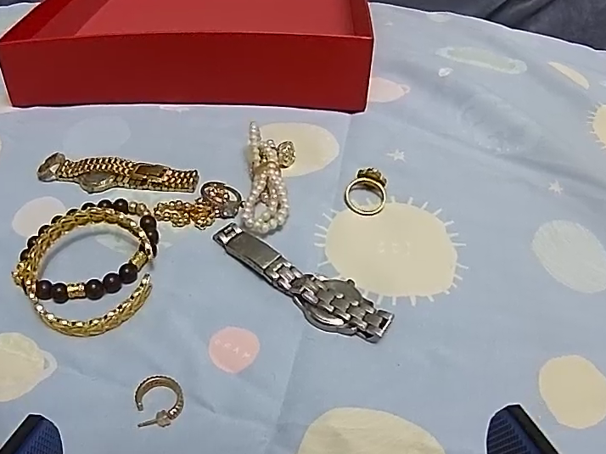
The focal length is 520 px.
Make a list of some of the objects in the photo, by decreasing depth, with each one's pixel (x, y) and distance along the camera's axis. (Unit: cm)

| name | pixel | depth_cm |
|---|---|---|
| gold wristwatch | [95, 175] | 26.2 |
| gold ring | [371, 180] | 25.5 |
| pearl bracelet | [265, 210] | 25.0 |
| gold bangle | [25, 275] | 21.2 |
| dark beaded bracelet | [44, 289] | 21.0 |
| silver wristwatch | [329, 305] | 20.4 |

